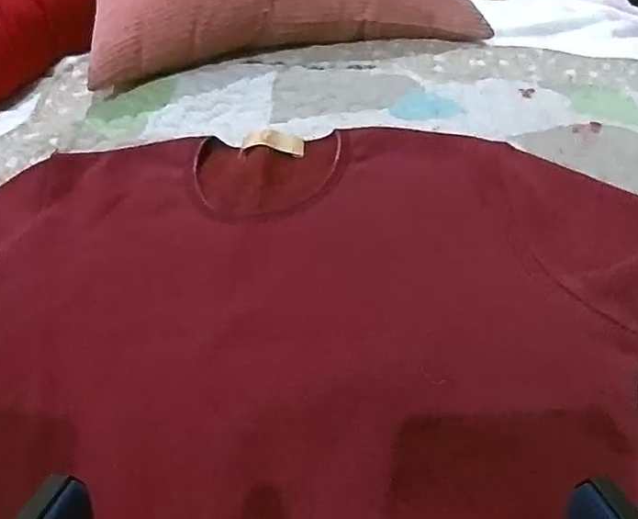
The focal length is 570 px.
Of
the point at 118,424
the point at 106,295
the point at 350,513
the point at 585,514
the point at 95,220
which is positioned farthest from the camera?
the point at 95,220

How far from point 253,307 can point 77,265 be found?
11.1 centimetres

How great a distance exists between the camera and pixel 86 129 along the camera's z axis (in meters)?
0.438

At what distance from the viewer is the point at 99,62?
1.462ft

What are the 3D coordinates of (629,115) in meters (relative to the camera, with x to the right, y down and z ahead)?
(0.261, -0.128, 0.418)

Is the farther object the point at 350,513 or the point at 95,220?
the point at 95,220

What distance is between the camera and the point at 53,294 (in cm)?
27.0

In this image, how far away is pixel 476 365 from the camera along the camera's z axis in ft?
0.719

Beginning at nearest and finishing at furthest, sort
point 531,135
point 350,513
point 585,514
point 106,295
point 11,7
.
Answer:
1. point 585,514
2. point 350,513
3. point 106,295
4. point 531,135
5. point 11,7

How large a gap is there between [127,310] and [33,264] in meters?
0.080

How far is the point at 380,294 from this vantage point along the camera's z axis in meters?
0.250

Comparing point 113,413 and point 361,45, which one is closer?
point 113,413

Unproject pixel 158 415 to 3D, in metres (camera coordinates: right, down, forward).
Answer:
(-0.065, 0.062, 0.214)

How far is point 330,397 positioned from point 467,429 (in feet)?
0.178

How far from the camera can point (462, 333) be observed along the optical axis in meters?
0.228

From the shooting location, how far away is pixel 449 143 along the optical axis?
36.0 cm

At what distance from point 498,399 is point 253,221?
6.56 inches

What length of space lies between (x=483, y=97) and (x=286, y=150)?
0.186m

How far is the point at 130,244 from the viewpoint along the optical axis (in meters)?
0.308

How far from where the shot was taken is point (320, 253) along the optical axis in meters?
0.278

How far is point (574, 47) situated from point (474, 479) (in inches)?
21.71

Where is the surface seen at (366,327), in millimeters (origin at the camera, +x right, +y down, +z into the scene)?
(20, 29, 237)

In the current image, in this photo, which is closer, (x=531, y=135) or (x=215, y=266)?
(x=215, y=266)
